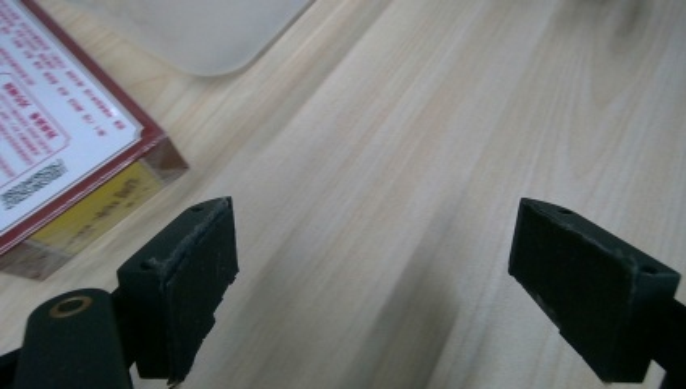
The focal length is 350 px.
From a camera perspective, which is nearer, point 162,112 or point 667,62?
point 162,112

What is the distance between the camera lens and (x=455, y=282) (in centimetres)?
12.3

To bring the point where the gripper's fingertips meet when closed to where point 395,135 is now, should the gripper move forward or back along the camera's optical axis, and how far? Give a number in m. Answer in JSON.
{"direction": "forward", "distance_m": 0.031}

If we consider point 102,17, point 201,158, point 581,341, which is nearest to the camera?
point 581,341

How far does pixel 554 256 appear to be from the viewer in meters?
0.08

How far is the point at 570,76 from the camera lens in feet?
0.54

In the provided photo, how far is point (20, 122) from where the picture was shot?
109mm

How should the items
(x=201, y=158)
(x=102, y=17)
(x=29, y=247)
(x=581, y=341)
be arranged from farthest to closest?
(x=102, y=17) → (x=201, y=158) → (x=29, y=247) → (x=581, y=341)

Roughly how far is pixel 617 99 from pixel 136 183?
0.668 feet

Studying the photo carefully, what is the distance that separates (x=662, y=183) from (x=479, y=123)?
7.9cm

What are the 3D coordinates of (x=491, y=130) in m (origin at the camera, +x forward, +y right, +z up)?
(0.149, 0.063, 0.027)

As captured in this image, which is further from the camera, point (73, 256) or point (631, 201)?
point (631, 201)

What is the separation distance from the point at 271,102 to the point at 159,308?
102mm

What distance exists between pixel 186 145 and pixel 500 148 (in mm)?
126

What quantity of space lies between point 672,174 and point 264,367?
0.586 feet

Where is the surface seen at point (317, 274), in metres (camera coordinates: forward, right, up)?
(0.121, -0.009, -0.027)

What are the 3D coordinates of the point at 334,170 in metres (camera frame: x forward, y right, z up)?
(0.136, -0.004, 0.009)

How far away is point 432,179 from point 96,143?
0.380ft

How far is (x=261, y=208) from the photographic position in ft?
0.42

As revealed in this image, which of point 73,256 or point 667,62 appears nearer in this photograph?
point 73,256

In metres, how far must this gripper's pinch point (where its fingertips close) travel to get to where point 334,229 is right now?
0.02

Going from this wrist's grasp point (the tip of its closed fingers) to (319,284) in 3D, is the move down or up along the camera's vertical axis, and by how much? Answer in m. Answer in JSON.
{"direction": "down", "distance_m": 0.023}

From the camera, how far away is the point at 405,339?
0.12m

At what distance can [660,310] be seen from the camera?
6.2cm

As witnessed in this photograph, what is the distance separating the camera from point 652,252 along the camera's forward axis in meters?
0.13

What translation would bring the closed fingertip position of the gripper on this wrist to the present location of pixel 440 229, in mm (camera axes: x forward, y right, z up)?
(17, 27, -5)

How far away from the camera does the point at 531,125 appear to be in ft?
0.50
